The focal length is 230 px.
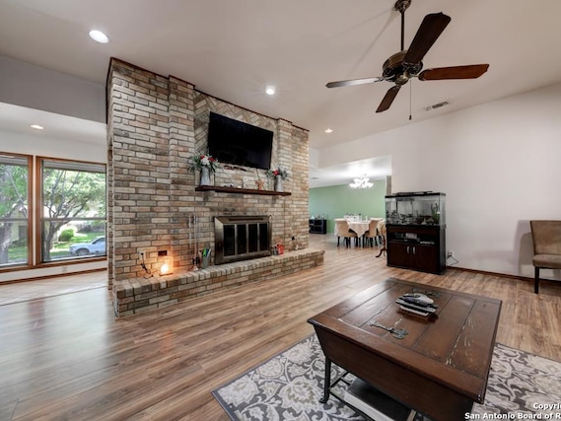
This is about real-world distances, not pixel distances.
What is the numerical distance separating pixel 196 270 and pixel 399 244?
3886 mm

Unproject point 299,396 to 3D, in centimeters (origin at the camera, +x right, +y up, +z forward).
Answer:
(12, -119, 145)

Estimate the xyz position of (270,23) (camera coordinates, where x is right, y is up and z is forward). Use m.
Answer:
(-0.09, 1.87, 2.27)

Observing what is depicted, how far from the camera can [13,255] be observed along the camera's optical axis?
13.5 ft

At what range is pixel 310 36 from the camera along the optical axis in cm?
244

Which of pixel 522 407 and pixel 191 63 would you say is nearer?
pixel 522 407

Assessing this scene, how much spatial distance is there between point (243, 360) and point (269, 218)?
2.81 metres

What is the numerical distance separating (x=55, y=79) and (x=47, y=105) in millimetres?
363

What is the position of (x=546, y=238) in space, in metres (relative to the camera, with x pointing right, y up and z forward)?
(3.99, -0.41, 3.34)

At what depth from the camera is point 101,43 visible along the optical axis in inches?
99.8

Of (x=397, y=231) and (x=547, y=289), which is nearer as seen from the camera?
(x=547, y=289)

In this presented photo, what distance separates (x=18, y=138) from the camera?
4038 mm

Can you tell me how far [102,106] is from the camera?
336cm

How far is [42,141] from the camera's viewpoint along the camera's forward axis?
4.24 m

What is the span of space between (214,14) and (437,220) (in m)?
4.59

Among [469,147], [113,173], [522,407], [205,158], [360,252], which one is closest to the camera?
[522,407]

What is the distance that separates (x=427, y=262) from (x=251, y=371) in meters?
3.94

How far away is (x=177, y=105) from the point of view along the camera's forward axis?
3.26 metres

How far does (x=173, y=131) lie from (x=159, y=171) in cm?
60

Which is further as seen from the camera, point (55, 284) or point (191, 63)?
point (55, 284)

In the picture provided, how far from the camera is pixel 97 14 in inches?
84.6

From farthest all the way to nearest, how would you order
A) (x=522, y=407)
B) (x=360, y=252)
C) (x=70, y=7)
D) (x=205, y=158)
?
(x=360, y=252) > (x=205, y=158) > (x=70, y=7) > (x=522, y=407)

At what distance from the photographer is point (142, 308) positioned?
2.66 meters
